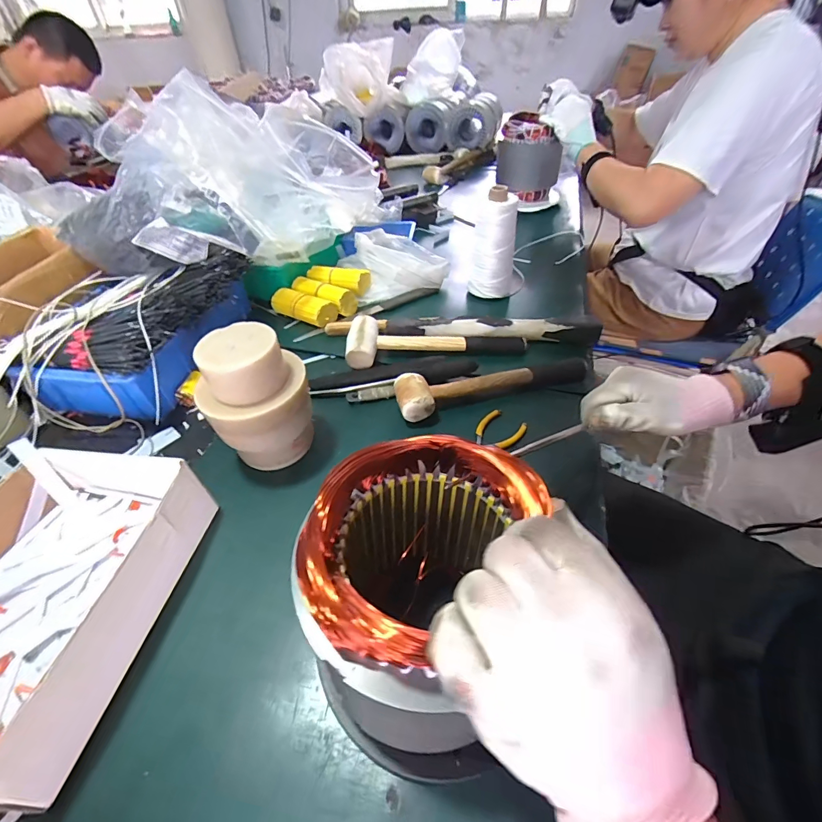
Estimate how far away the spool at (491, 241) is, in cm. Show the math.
Edge pixels: (506, 187), (493, 299)
Physical size ≈ 19.3 cm
Apparent size = sqrt((506 - 493)^2 + (299 - 187)^2) = 113 px
Focal length ≈ 400 px
Distance from the camera = focal length * physical size / apparent size = 400 * 19.3 / 113 = 68.3 cm
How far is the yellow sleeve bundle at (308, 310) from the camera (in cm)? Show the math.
Edge pixels: (271, 297), (336, 319)
Physical size ≈ 11.6 cm
Apparent size = sqrt((336 - 271)^2 + (319 - 297)^2) = 69 px
Distance from the camera = focal length * physical size / apparent size = 400 * 11.6 / 69 = 67.2 cm
